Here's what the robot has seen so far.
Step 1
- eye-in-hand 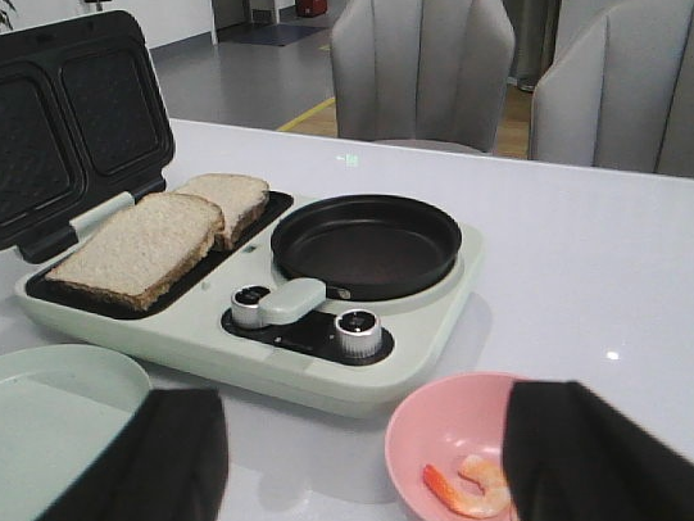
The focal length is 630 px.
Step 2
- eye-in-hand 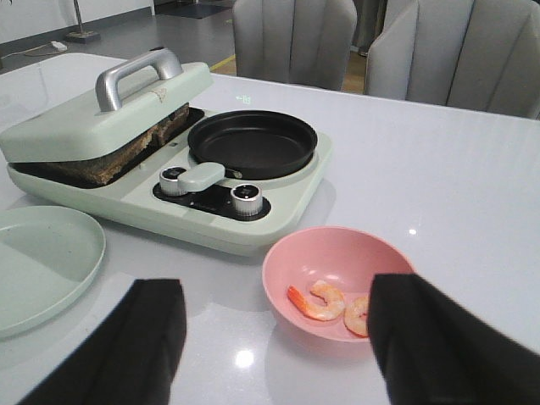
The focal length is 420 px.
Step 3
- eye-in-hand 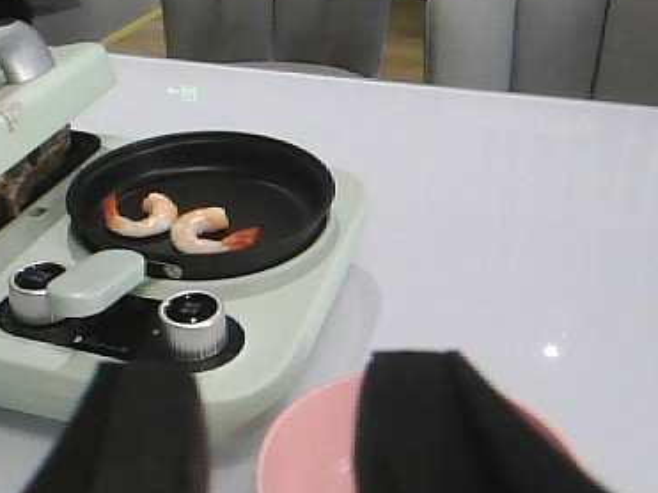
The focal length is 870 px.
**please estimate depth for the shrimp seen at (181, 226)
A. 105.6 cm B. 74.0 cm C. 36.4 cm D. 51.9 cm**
D

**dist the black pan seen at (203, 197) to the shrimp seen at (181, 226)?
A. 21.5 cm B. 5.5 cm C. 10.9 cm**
B

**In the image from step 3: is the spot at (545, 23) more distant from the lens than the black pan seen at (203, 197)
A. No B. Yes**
B

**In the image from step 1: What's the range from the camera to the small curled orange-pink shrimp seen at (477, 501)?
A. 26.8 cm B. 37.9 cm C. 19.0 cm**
B

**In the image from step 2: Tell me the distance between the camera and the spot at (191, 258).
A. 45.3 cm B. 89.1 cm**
A

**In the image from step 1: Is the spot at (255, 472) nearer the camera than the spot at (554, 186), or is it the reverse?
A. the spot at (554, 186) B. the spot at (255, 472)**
B

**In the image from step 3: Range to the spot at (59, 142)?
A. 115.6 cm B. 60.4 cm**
B

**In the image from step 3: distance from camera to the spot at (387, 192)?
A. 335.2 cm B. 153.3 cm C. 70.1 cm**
C

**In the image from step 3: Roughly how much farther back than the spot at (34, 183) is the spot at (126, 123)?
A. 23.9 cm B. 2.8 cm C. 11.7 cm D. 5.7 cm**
A

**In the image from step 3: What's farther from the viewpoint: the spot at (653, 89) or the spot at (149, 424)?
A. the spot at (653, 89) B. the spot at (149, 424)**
A

